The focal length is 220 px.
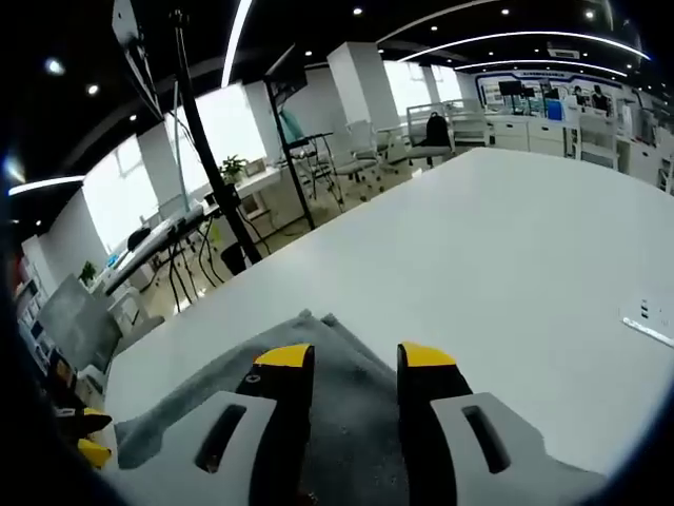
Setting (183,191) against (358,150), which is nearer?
(183,191)

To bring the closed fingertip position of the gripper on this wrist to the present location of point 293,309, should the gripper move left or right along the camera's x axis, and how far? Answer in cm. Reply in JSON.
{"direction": "left", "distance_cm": 7.3}

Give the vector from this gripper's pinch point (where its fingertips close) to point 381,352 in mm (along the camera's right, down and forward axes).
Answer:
(14, 29, 31)

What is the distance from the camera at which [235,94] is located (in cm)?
320.8

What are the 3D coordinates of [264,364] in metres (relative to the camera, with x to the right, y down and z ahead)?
(-0.036, 0.051, 0.081)

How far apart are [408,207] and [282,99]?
1493 millimetres

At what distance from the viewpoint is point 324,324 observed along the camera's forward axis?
0.651ft

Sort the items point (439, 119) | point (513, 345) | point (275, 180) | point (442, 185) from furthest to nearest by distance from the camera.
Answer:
point (439, 119) > point (275, 180) > point (442, 185) > point (513, 345)

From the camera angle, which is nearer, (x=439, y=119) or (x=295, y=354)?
(x=295, y=354)

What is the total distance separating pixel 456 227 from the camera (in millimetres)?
277

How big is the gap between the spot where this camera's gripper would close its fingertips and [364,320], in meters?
0.07

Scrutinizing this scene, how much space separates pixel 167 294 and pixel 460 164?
3254mm

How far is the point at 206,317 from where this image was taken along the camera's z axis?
0.838ft

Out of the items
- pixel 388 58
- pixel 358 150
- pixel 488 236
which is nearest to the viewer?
pixel 488 236

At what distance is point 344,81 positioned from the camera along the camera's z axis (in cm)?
335.5

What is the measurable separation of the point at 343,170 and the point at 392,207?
238.3cm

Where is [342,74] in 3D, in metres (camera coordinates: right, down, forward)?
(-0.122, -3.207, 3.283)

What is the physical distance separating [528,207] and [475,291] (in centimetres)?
21.0

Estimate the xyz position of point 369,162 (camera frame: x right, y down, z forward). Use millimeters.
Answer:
(252, -1041, 2685)

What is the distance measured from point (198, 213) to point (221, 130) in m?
4.23

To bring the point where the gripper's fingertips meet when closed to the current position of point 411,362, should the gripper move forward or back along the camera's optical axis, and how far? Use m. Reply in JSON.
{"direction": "back", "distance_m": 0.042}

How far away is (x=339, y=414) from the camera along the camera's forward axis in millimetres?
116

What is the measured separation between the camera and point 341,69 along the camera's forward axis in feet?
10.57

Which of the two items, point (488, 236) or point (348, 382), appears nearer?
point (348, 382)

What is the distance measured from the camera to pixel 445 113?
2.03 metres

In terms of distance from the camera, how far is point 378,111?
348.6 centimetres

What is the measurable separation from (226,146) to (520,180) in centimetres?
445.1
